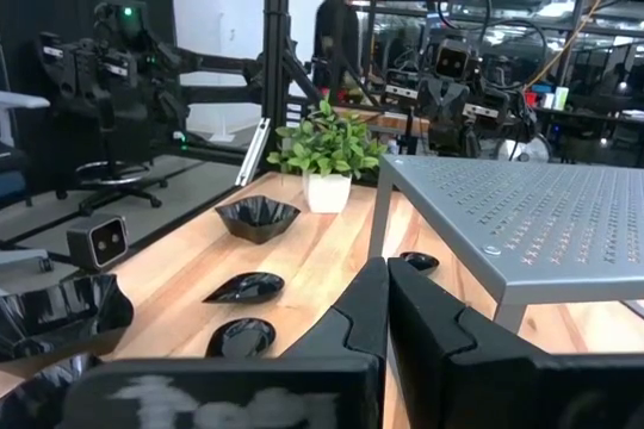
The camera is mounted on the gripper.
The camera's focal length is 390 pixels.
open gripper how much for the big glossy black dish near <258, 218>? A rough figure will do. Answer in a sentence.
From the image, the width of the big glossy black dish near <258, 218> is estimated at 9 cm.

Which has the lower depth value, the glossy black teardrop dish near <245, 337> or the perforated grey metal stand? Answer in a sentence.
Between the glossy black teardrop dish near <245, 337> and the perforated grey metal stand, the one more in the foreground is the perforated grey metal stand.

